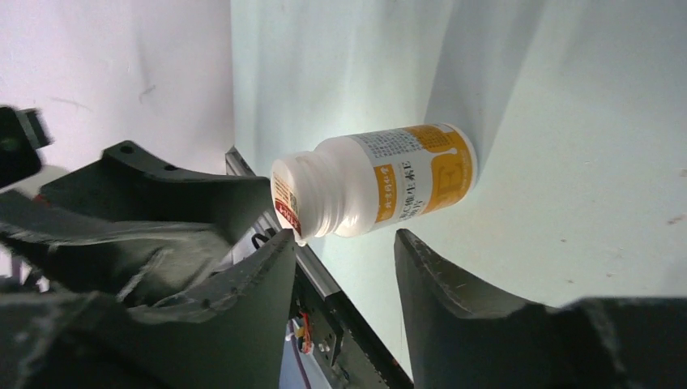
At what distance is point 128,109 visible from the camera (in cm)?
51.4

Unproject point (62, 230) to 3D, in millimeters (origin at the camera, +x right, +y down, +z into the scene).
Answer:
(-130, 16, 158)

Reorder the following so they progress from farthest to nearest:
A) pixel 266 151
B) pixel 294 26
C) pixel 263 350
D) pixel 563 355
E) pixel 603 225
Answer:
pixel 266 151 > pixel 294 26 > pixel 603 225 > pixel 263 350 > pixel 563 355

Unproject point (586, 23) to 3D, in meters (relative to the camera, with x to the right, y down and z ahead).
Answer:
(0.095, -0.068, 0.137)

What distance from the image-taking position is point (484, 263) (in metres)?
0.203

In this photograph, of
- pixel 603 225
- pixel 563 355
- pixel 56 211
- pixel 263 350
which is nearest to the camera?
pixel 563 355

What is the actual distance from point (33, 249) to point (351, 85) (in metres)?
0.221

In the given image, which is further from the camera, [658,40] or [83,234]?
[83,234]

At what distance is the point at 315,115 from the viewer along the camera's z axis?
335mm

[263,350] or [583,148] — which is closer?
[263,350]

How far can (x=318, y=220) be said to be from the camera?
0.486 ft

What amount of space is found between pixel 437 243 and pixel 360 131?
4.21 inches

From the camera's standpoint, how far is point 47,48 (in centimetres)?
43.0

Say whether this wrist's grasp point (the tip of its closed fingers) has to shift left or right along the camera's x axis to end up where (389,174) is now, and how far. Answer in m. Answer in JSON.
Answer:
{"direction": "right", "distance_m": 0.020}

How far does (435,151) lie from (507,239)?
2.48 inches

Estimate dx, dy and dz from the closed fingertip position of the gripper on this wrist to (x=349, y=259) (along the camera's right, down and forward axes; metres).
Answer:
(0.004, 0.044, 0.187)

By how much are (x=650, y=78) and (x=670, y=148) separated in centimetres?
2.6

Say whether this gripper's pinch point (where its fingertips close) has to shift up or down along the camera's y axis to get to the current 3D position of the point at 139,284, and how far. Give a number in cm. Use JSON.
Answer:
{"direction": "down", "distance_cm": 2.5}

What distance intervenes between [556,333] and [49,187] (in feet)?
0.792

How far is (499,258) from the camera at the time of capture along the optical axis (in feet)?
0.634

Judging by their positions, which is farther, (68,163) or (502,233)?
(68,163)

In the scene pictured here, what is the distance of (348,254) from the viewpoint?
33.6 cm

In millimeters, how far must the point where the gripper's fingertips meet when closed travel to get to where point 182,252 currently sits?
74

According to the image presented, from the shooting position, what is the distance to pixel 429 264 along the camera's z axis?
10.2cm

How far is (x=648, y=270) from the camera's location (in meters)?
0.136

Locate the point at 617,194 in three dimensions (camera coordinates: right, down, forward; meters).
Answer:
(0.110, 0.000, 0.140)
